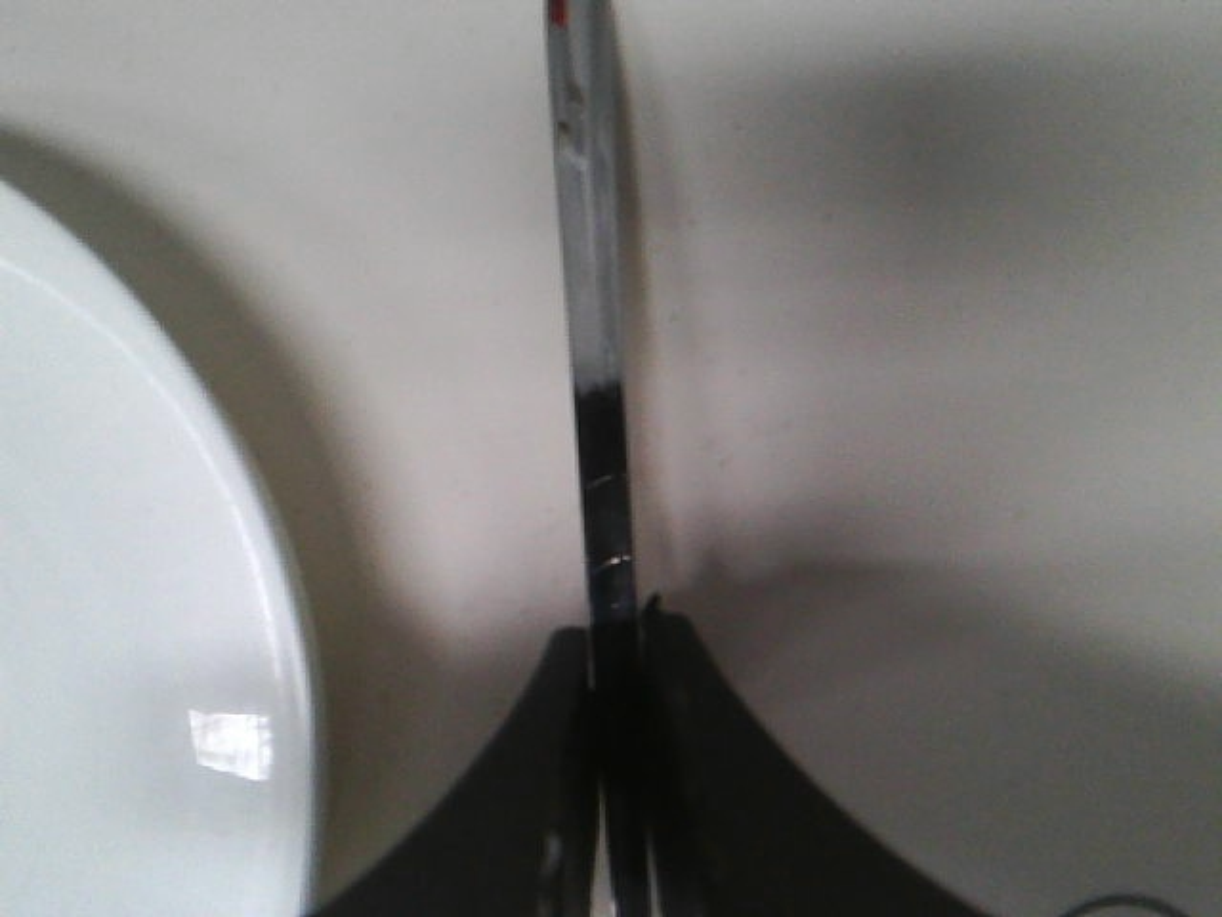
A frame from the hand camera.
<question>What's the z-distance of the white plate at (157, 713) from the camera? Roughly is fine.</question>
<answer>0.13 metres</answer>
